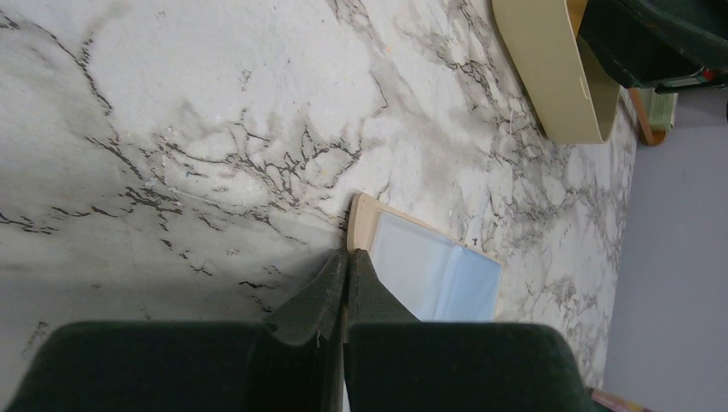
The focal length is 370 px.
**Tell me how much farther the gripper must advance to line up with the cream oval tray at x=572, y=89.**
~142mm

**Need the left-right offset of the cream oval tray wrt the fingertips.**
right: 148mm

